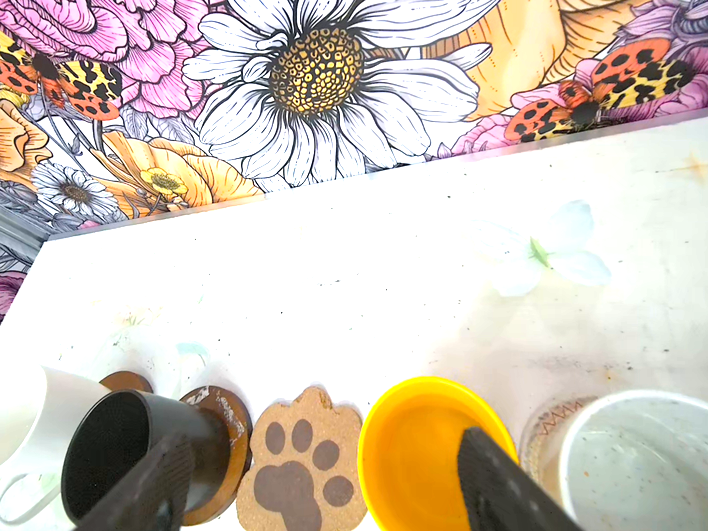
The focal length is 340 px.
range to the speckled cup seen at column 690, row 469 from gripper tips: 243 millimeters
